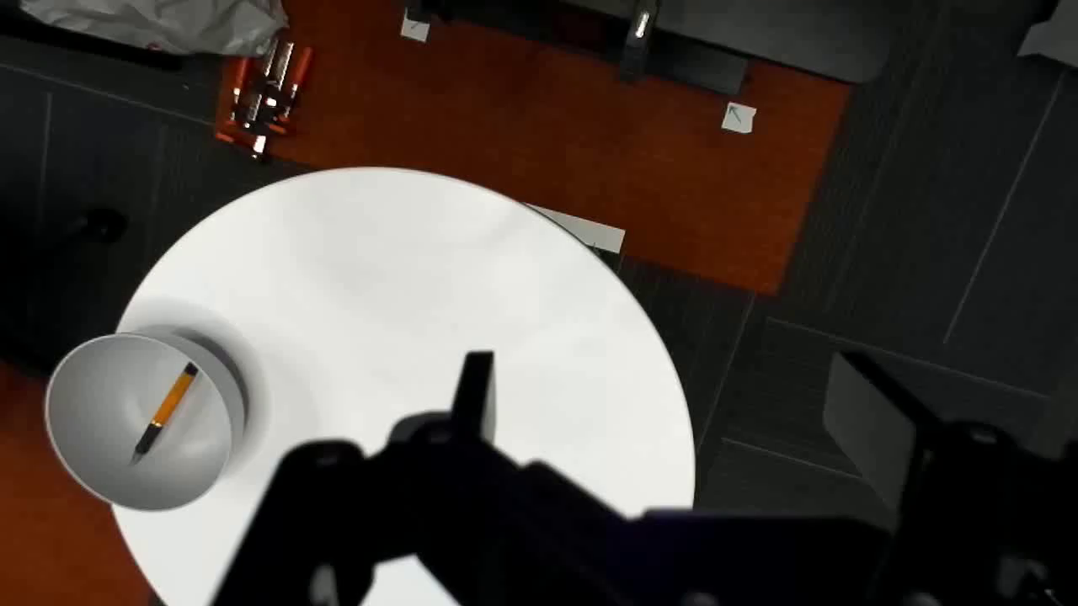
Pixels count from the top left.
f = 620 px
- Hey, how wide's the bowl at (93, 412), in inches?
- Somewhere near 7 in.
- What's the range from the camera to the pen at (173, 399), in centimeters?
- Around 60 cm.
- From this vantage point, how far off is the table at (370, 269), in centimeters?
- I'd say 58 cm.
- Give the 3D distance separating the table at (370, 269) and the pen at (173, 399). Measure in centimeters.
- That's roughly 23 cm.
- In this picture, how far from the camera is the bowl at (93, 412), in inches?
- It's roughly 24 in from the lens.
